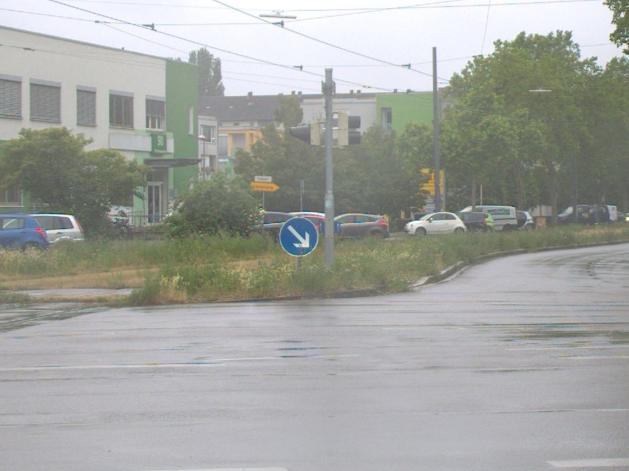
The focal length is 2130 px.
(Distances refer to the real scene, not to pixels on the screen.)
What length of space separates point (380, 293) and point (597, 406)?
1727cm

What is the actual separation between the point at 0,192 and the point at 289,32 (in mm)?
46509

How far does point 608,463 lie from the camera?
486 inches

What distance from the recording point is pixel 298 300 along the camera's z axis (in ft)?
102

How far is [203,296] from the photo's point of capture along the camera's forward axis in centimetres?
3073

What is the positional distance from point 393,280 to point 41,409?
1855cm

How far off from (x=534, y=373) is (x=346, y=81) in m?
18.3

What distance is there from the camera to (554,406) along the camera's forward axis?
1526 centimetres

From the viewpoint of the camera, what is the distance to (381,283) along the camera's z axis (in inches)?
1292

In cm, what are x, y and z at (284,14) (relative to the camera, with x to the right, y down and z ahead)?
(-46, -330, 3201)

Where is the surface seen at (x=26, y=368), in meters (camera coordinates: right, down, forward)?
(-2.49, 1.15, 18.52)

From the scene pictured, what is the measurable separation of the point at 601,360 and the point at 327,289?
12831mm

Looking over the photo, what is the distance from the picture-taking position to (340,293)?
104ft

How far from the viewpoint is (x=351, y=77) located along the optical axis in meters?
35.9

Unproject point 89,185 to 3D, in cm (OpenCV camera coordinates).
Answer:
(-780, -175, 7407)

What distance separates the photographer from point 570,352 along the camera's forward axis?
20.0m

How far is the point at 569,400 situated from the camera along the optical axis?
612 inches
